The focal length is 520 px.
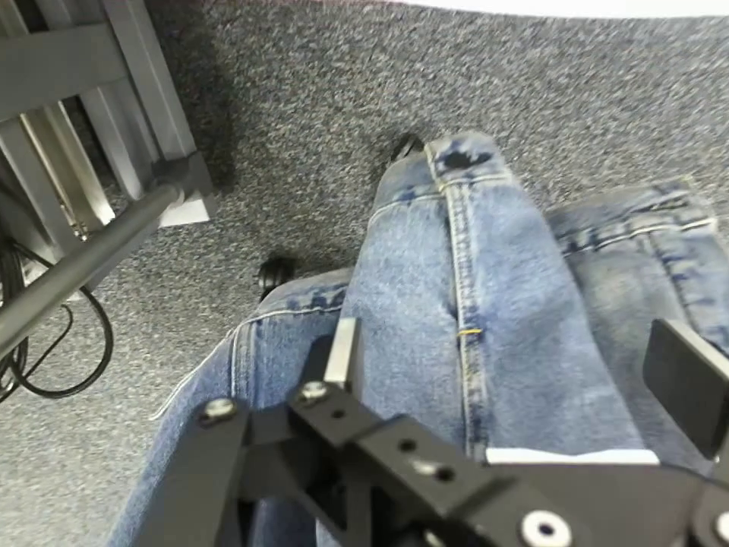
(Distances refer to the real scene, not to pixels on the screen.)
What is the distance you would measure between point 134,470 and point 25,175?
1066mm

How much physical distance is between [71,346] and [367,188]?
2.700 feet

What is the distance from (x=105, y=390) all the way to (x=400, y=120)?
101.2 cm

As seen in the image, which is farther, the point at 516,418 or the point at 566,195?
the point at 566,195

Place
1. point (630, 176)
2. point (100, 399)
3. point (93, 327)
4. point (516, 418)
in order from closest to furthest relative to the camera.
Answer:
point (516, 418)
point (630, 176)
point (93, 327)
point (100, 399)

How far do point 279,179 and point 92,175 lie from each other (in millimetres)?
314

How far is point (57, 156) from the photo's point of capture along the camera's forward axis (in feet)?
2.886

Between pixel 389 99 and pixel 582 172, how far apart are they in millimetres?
376

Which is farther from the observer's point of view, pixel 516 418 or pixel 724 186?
pixel 724 186

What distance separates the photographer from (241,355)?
12.79 inches

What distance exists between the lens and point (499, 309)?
0.294m

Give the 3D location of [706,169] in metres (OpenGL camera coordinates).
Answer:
(0.619, 0.189, -0.900)

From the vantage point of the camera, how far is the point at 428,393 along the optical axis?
273 mm

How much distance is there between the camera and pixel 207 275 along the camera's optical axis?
1.144 m

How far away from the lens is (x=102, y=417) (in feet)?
4.638

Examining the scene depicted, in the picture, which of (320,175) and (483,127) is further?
(320,175)

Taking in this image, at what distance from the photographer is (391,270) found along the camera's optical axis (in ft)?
1.054

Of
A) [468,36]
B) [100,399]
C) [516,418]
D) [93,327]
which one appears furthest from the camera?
[100,399]

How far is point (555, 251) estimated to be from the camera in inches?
12.21

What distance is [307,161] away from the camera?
984 mm

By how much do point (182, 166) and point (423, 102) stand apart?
432 mm

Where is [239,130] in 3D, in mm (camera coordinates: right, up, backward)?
(-227, 262, -969)

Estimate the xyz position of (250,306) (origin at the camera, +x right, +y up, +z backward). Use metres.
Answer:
(-0.251, -0.073, -1.174)
